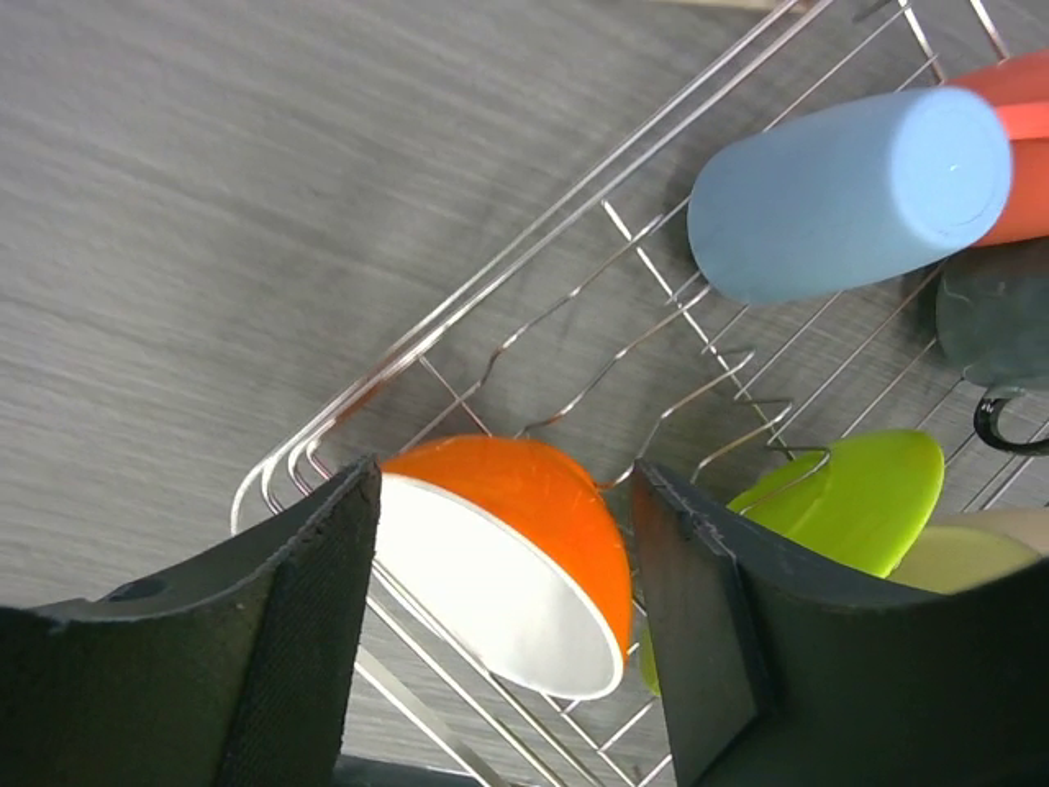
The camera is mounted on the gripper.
Determine the physical width of the light blue mug. Answer in a sentence. The estimated width of the light blue mug is 0.066 m.
Let me know the depth of the small bowl at column 515, row 507. Answer in a sentence. The z-distance from the camera to the small bowl at column 515, row 507 is 0.191 m.
What distance separates the small bowl at column 515, row 507 from the light blue mug at column 858, row 192? Answer in a sentence. The small bowl at column 515, row 507 and the light blue mug at column 858, row 192 are 0.153 m apart.
